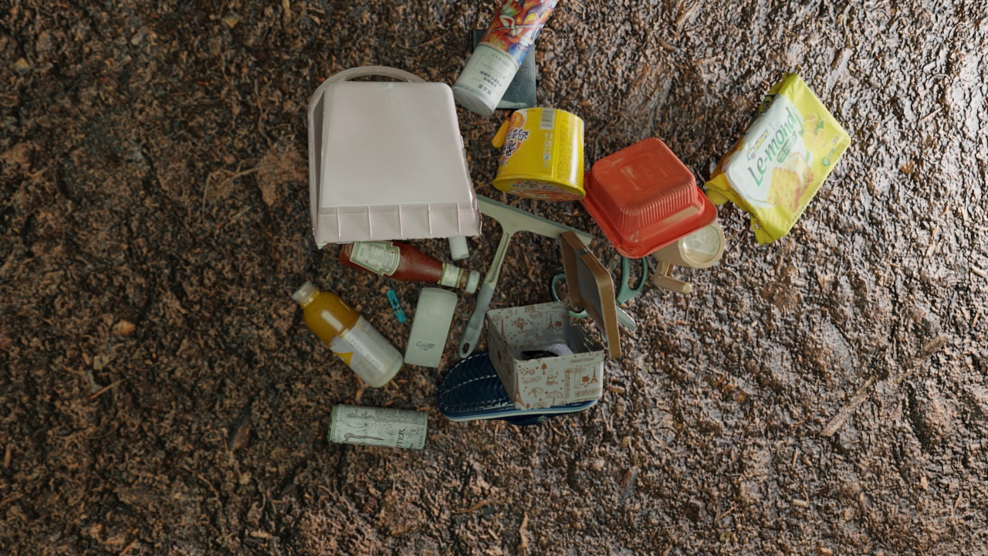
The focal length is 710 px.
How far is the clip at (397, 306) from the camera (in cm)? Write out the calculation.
Edges: (388, 289), (403, 323)
Actual size across the line of sight ≈ 5.7 cm
Apparent size = √((403 - 388)² + (323 - 289)²) = 37 px
Distance = focal length × actual size / apparent size = 710 × 5.7 / 37 = 109.4 cm
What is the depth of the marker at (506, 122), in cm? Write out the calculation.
Edges: (534, 92), (491, 144)
Actual size across the line of sight ≈ 10.3 cm
Apparent size = √((534 - 491)² + (144 - 92)²) = 67 px
Distance = focal length × actual size / apparent size = 710 × 10.3 / 67 = 109.1 cm
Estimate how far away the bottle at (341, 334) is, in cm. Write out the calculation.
Edges: (299, 287), (392, 377)
Actual size across the line of sight ≈ 19.2 cm
Apparent size = √((392 - 299)² + (377 - 287)²) = 129 px
Distance = focal length × actual size / apparent size = 710 × 19.2 / 129 = 105.7 cm
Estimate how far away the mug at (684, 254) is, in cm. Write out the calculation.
Edges: (651, 280), (725, 242)
Actual size across the line of sight ≈ 13.1 cm
Apparent size = √((725 - 651)² + (280 - 242)²) = 83 px
Distance = focal length × actual size / apparent size = 710 × 13.1 / 83 = 112.1 cm
